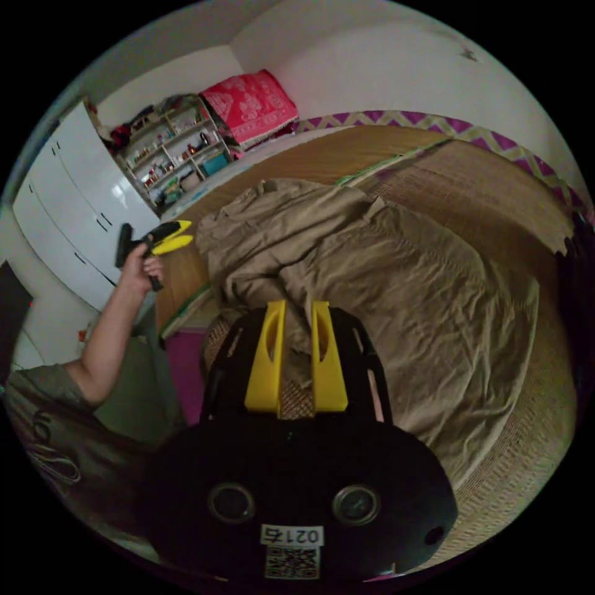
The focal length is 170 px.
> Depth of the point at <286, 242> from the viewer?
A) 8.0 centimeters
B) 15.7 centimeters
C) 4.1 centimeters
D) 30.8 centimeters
D
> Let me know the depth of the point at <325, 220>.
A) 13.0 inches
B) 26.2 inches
A
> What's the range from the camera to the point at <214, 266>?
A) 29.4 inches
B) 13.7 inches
B
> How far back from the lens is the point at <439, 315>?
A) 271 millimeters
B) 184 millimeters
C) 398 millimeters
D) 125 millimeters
B
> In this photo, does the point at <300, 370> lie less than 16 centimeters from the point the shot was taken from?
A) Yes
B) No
B
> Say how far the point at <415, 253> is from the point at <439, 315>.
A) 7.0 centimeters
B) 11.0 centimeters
B
